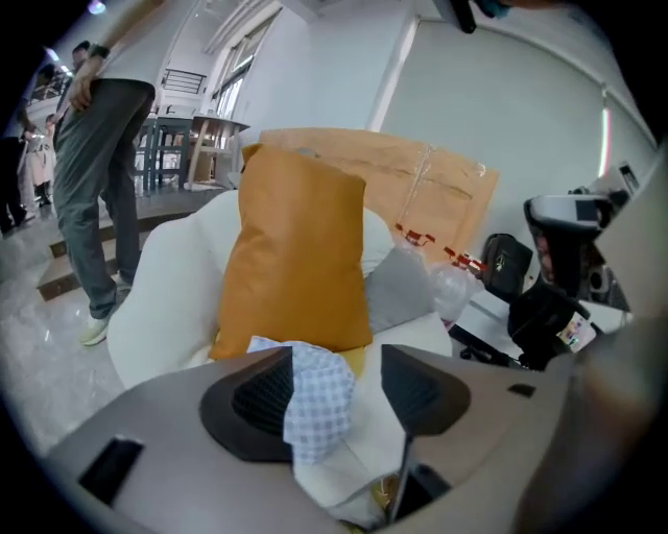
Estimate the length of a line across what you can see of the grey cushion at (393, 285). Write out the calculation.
True size: about 22.3 cm
Endpoints: (384, 259), (406, 321)
Size in pixels = sqrt((406 - 384)^2 + (321 - 259)^2) = 66 px
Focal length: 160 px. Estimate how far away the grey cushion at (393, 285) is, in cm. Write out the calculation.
Distance = focal length * true size / size in pixels = 160 * 22.3 / 66 = 54.1 cm
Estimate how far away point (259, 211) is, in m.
0.280
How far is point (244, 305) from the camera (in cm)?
25.3
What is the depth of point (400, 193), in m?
0.850
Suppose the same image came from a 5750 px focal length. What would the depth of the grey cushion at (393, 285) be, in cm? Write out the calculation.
Distance = focal length * true size / size in pixels = 5750 * 22.3 / 66 = 1942.8 cm
